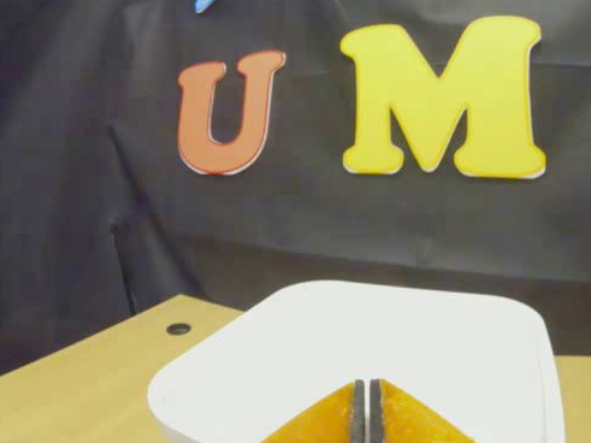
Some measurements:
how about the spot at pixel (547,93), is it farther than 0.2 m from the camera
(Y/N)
Y

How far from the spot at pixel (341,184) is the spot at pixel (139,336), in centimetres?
56.6 cm

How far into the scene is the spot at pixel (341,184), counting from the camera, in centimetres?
68.5 cm

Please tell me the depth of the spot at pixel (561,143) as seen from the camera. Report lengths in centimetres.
45.3 cm

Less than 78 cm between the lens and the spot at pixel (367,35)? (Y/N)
Y

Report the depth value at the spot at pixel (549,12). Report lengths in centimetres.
41.8 cm

